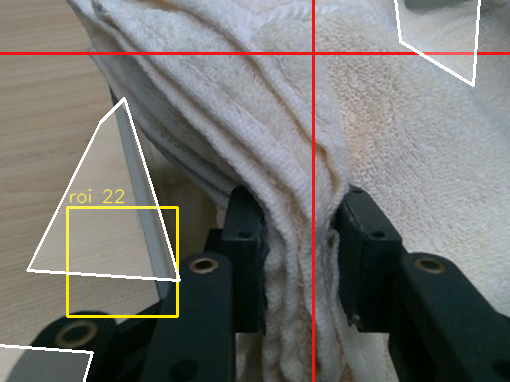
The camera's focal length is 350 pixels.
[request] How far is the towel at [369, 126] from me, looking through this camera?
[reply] Around 112 mm
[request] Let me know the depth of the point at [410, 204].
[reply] Around 112 mm
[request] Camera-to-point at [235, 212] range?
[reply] Around 85 mm
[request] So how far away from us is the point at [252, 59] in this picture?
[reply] Around 91 mm
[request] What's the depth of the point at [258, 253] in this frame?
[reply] Around 77 mm
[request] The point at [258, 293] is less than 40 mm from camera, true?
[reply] Nope
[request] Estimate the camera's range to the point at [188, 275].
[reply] Around 67 mm
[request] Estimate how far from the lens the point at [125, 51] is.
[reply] Around 88 mm
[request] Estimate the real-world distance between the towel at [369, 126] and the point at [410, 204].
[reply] Around 29 mm
